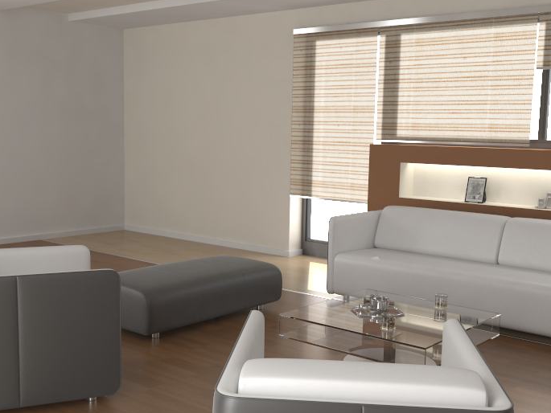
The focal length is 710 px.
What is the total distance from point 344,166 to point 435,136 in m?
0.99

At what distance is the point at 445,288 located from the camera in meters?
4.89

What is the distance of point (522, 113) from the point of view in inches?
227

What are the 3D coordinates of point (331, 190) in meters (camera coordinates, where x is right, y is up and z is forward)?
(0.54, 0.15, 7.02)

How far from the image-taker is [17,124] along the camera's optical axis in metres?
7.88

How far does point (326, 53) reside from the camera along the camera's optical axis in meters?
6.94

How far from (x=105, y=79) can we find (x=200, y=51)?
1427mm

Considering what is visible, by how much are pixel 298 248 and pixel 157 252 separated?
1498 millimetres

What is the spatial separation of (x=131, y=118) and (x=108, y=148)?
0.47 metres

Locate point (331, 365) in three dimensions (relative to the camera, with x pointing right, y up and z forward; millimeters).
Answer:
(147, -421, 1880)

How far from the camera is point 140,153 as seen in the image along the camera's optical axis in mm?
8850

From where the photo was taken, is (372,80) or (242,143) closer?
(372,80)

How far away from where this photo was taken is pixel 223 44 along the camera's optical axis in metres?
7.82

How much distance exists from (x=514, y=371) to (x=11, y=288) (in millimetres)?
2706

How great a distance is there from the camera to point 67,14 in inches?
325

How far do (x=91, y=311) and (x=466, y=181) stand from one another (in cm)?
399

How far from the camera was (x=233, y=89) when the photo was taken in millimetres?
7775

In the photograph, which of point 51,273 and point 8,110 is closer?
point 51,273

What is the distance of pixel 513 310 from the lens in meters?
4.60

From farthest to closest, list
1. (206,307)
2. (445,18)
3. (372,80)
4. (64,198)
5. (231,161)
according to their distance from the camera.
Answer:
(64,198) → (231,161) → (372,80) → (445,18) → (206,307)

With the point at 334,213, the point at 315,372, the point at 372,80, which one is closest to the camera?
the point at 315,372

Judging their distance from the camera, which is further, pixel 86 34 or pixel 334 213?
pixel 86 34

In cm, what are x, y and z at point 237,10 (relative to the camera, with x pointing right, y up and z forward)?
(-39, 200, 733)
